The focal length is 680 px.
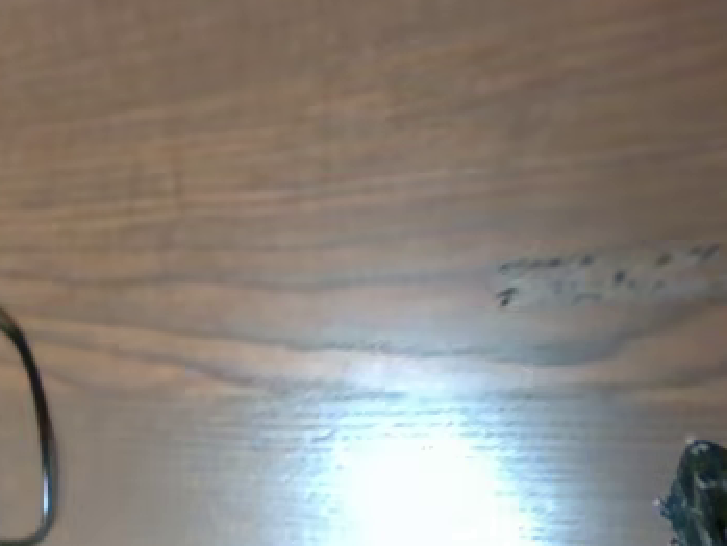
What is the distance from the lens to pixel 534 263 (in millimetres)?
249

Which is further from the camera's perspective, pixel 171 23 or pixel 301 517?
pixel 301 517

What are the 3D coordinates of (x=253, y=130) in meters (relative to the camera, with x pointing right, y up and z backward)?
(-0.045, 0.057, -0.270)

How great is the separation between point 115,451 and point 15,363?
70mm

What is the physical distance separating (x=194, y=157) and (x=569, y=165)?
14.8 centimetres

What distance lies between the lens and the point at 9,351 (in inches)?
12.99

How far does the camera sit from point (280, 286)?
0.28m

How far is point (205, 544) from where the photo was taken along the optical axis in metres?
0.32

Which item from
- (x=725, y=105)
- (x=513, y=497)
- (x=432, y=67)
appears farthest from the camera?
(x=513, y=497)

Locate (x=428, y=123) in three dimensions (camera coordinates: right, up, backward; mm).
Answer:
(23, 54, -250)

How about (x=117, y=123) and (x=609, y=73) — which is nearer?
(x=609, y=73)

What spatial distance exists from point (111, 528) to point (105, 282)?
129mm

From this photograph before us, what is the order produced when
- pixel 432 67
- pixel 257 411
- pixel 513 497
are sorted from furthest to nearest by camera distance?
pixel 257 411
pixel 513 497
pixel 432 67

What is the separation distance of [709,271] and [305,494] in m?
0.18

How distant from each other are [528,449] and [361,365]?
71 mm

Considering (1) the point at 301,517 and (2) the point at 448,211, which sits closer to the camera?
(2) the point at 448,211

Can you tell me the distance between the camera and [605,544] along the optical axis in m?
0.26

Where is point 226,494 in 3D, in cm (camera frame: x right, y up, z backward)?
(-6.4, -10.3, -30.8)

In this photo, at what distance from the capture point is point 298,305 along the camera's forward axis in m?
0.28

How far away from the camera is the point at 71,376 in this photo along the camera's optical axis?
32.1 cm

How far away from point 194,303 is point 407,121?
0.12 meters

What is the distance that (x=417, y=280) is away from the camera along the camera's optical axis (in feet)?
0.86

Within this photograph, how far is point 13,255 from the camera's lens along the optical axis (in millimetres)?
317
